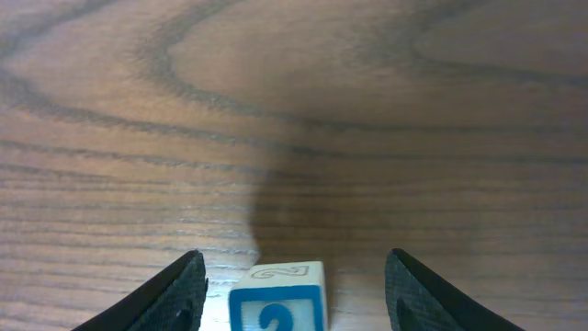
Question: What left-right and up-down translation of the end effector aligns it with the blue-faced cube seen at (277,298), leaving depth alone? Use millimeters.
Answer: left: 4 / down: 3

